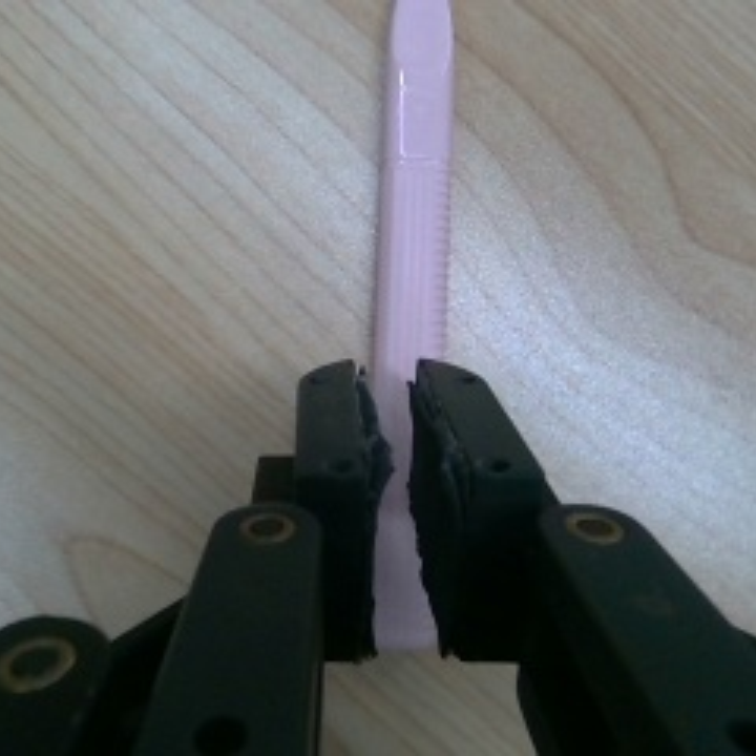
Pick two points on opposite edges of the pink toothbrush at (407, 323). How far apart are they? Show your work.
Physical span ≈ 1.2 cm
Opposite edges: (377, 323), (443, 325)
Apparent span = √((443 - 377)² + (325 - 323)²) = 66 px
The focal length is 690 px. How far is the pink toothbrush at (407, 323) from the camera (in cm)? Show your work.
Distance from the camera = focal length × physical span / apparent span = 690 × 1.2 / 66 = 12.5 cm
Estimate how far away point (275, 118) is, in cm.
13.2
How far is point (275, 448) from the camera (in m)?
0.128
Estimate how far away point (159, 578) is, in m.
0.127
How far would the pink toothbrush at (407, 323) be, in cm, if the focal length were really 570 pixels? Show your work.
Distance from the camera = focal length × physical span / apparent span = 570 × 1.2 / 66 = 10.4 cm
